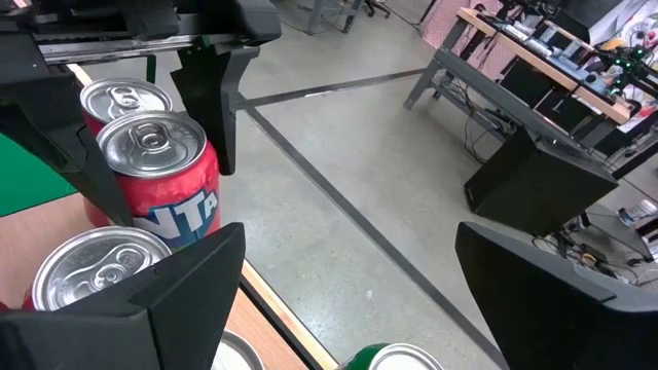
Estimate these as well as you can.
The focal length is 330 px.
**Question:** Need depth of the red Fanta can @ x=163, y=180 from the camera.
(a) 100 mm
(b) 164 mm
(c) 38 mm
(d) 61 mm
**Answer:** b

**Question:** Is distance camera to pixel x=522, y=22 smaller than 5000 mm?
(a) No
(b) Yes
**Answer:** b

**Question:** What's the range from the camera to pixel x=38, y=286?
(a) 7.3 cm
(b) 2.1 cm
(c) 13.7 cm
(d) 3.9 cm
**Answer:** c

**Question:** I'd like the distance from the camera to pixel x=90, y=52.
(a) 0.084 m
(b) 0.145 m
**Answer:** b

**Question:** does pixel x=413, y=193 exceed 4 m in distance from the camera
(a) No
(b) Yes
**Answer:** a

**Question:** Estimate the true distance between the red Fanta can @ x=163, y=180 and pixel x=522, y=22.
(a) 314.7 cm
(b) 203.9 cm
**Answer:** a

